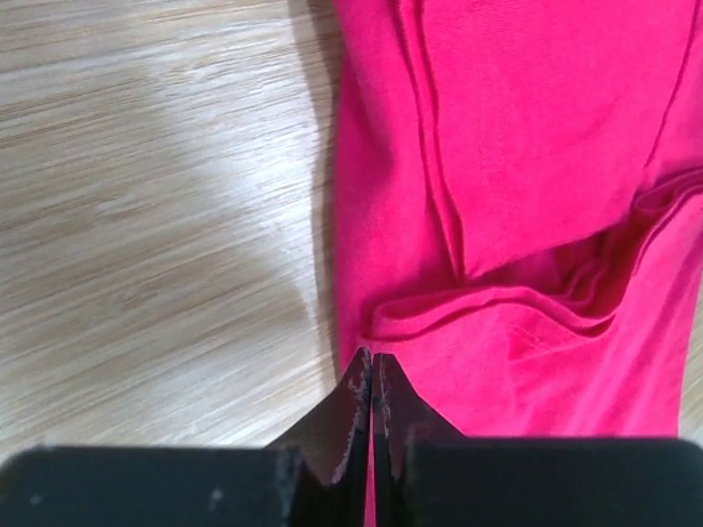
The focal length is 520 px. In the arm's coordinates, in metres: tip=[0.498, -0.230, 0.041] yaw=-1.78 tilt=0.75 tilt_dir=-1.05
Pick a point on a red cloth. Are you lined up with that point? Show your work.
Red cloth: pixel (531, 177)
Going straight down, the gripper lands at: (344, 335)
Gap right in the image ~ 0.070 m
Gap up in the image ~ 0.042 m
Image right, in the arm's axes = (cos(yaw), sin(yaw)) = (cos(-1.78), sin(-1.78)) = (-0.208, -0.978)
Image up, in the arm's axes = (-sin(yaw), cos(yaw)) = (0.978, -0.208)
Move = gap right * image right + gap up * image up = 0.070 * (-0.208, -0.978) + 0.042 * (0.978, -0.208) = (0.027, -0.077) m
Goal = tip + move = (0.498, -0.230) + (0.027, -0.077) = (0.525, -0.307) m
Distance to move = sqrt(0.027**2 + (-0.077)**2) = 0.082 m
Lined up (within 0.02 m)? 0.082 >= 0.02, so no
